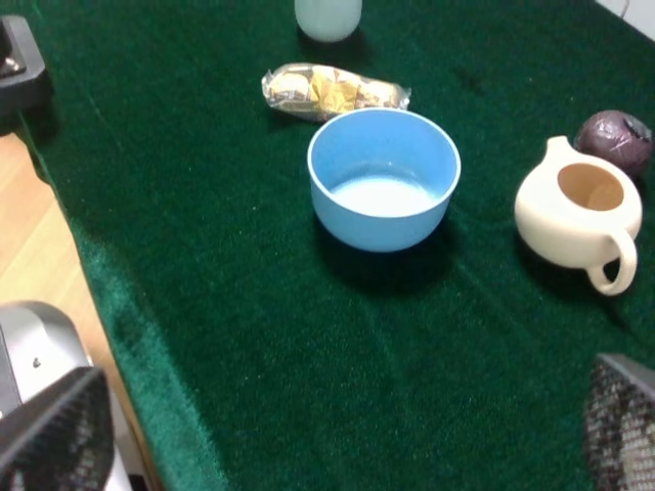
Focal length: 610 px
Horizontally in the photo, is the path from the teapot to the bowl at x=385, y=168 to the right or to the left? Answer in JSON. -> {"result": "left"}
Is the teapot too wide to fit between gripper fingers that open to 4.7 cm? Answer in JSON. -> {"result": true}
